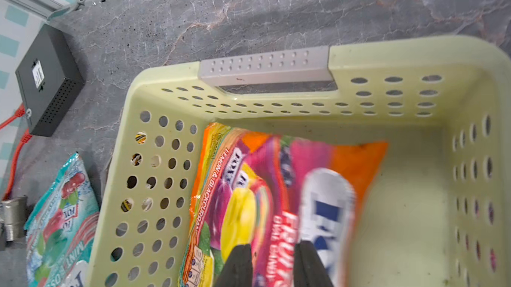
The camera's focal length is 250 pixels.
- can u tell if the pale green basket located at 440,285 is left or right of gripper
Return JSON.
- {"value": "right"}
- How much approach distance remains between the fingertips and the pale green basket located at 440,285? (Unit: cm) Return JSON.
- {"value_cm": 2.9}
